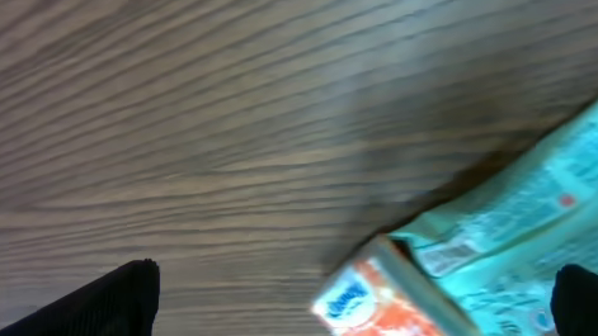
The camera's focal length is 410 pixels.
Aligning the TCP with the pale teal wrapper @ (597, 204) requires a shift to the right.
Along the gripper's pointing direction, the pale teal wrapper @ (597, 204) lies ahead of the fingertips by 7.1 centimeters.
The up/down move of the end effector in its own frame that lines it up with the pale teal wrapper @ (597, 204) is 2.6 centimeters down.
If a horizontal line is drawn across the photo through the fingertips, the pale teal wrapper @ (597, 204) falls above it.
